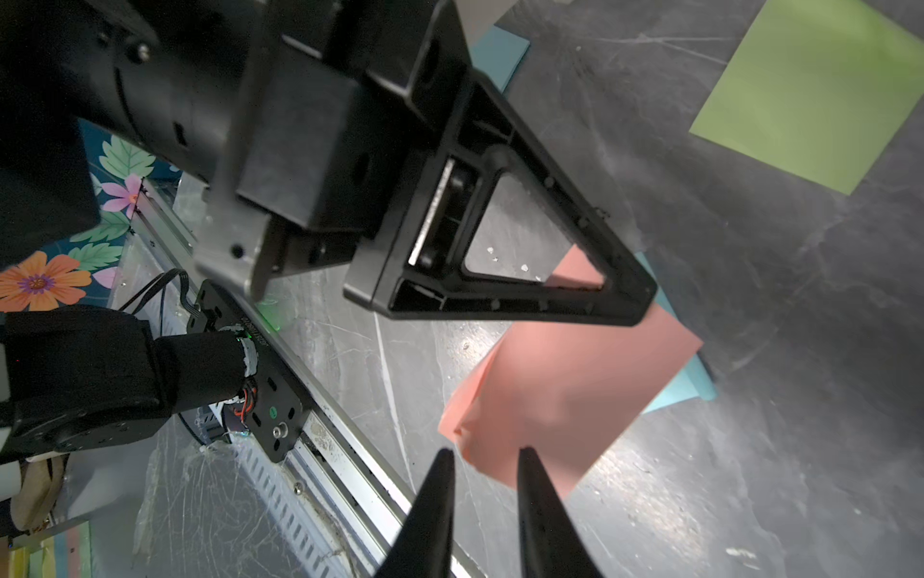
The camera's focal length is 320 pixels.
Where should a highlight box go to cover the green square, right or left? Right.
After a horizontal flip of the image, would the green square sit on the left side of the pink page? Yes.
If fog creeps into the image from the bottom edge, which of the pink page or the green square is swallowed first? The pink page.
